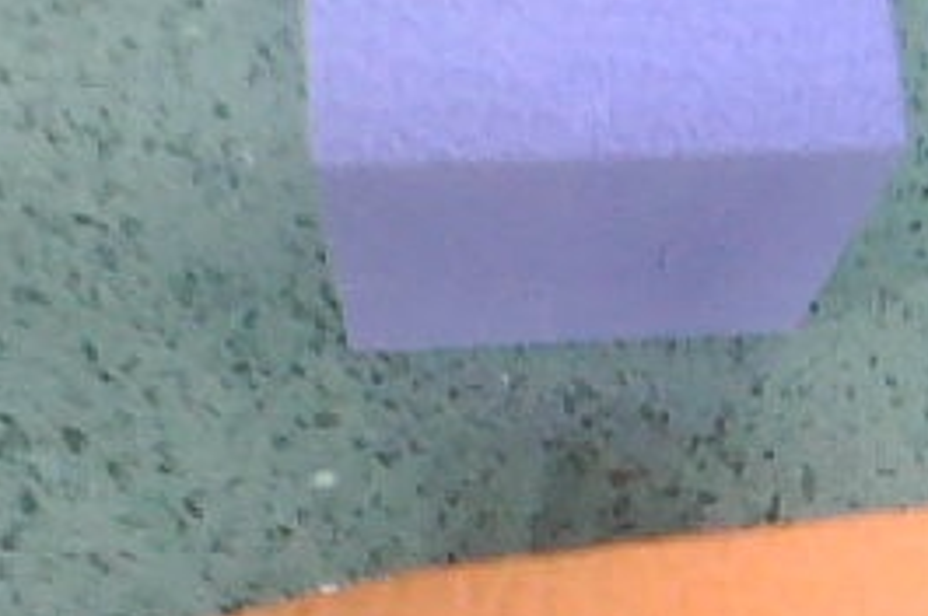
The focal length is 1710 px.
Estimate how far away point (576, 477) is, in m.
0.221
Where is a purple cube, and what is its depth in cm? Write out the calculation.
Position in the image: (604, 12)
Endpoints: (310, 61), (894, 35)
Span in pixels = sqrt((894 - 310)^2 + (61 - 35)^2) = 585 px
Physical span: about 5.8 cm
Distance from the camera = focal length * physical span / span in pixels = 1710 * 5.8 / 585 = 17.0 cm
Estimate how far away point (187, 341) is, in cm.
21.9
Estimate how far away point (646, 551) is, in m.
0.112
